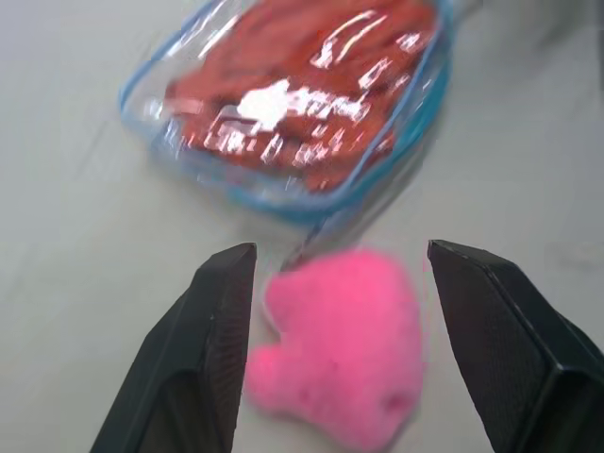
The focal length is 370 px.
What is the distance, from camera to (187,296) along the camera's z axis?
0.233ft

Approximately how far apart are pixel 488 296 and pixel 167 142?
0.29m

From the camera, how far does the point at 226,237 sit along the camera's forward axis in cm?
26.0

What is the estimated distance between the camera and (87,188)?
0.31 m

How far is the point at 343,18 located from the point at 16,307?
0.33 meters

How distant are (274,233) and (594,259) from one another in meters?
0.20

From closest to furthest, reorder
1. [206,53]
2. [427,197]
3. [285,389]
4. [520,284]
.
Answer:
[520,284] < [285,389] < [427,197] < [206,53]

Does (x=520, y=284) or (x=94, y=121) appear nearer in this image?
(x=520, y=284)

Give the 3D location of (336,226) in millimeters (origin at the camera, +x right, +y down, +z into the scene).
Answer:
(23, -1, 251)

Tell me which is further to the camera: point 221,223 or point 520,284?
point 221,223

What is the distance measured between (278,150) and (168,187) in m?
0.10

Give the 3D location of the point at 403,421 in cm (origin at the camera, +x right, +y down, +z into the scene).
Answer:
(4.7, 9.0, 17.1)

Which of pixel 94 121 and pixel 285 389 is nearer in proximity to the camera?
pixel 285 389

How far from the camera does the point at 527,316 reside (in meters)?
0.06

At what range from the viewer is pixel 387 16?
11.24 inches

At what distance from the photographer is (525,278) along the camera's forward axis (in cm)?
7.2

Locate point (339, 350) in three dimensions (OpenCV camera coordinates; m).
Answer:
(0.018, 0.060, 0.182)

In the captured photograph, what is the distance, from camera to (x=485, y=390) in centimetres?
7.3

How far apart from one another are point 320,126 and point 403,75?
73 mm

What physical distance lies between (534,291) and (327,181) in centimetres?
17.8

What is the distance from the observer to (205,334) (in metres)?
0.06

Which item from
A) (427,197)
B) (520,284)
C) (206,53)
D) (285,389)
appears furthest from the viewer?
(206,53)

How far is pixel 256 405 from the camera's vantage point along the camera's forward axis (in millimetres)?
195
